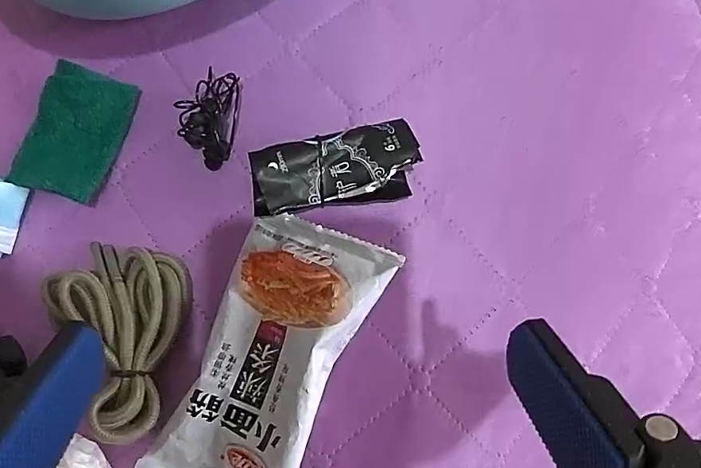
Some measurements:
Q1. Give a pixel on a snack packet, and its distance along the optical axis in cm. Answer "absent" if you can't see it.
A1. (280,372), 19.3 centimetres

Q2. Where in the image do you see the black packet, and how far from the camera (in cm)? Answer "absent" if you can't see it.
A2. (335,165), 22.1 centimetres

